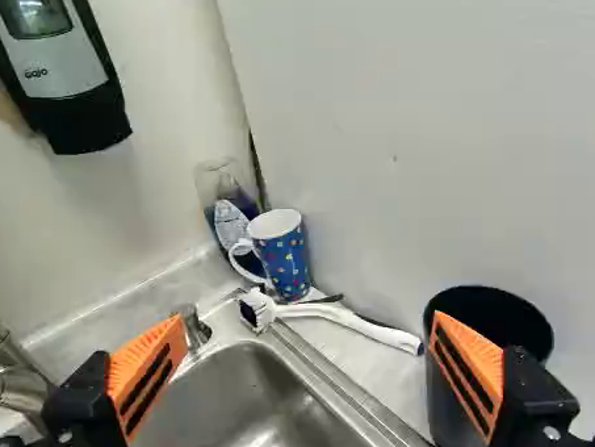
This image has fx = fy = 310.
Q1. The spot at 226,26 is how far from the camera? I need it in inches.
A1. It's about 18.1 in away.

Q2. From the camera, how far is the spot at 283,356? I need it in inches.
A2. Around 17.5 in.

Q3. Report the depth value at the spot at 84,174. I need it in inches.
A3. 17.8 in.

